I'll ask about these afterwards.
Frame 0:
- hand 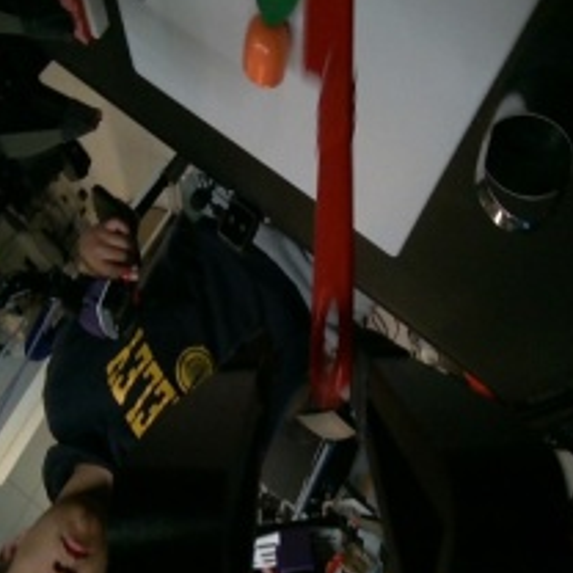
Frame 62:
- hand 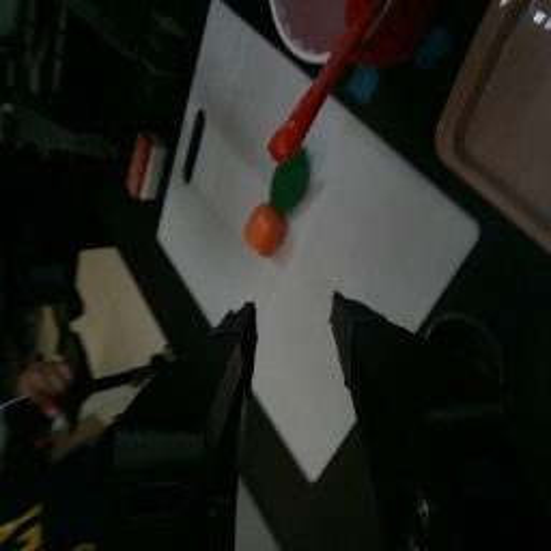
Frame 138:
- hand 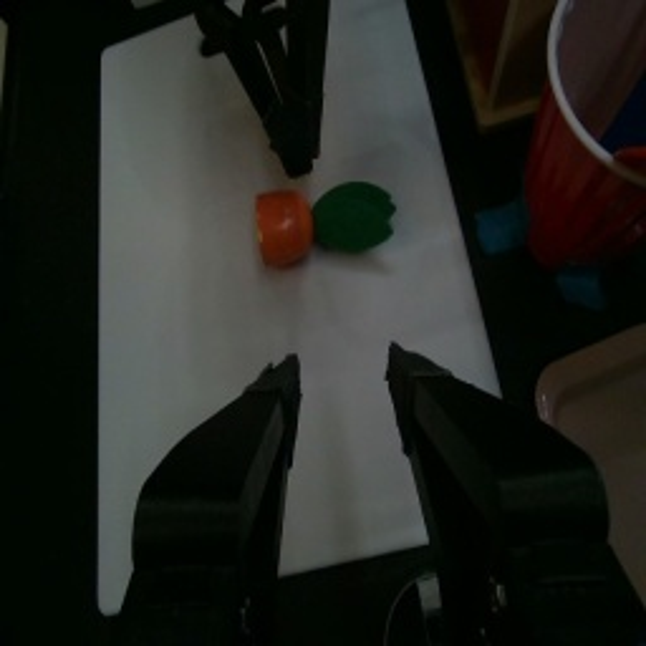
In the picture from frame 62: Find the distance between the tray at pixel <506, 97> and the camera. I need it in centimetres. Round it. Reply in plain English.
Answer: Somewhere near 23 centimeters.
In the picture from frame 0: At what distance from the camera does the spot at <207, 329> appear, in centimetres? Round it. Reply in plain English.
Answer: Depth: 74 centimeters.
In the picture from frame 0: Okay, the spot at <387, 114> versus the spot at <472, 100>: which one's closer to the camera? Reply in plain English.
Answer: Should be the spot at <472, 100>.
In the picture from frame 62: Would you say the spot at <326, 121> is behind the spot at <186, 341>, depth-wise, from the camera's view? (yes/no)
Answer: no
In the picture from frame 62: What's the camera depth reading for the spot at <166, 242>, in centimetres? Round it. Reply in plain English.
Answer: It's 52 centimeters away.
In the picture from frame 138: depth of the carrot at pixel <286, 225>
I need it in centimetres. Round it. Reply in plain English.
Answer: Close to 26 centimeters.
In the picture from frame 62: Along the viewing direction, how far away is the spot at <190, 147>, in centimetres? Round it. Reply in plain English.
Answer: Its depth is about 45 centimeters.
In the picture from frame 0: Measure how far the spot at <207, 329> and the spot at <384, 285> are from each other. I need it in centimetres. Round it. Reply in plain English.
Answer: approx 32 centimeters
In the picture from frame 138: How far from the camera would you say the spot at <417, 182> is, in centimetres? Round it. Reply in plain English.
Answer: 29 centimeters.
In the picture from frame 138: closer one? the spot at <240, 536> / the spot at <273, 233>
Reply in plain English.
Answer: The spot at <240, 536> is in front.
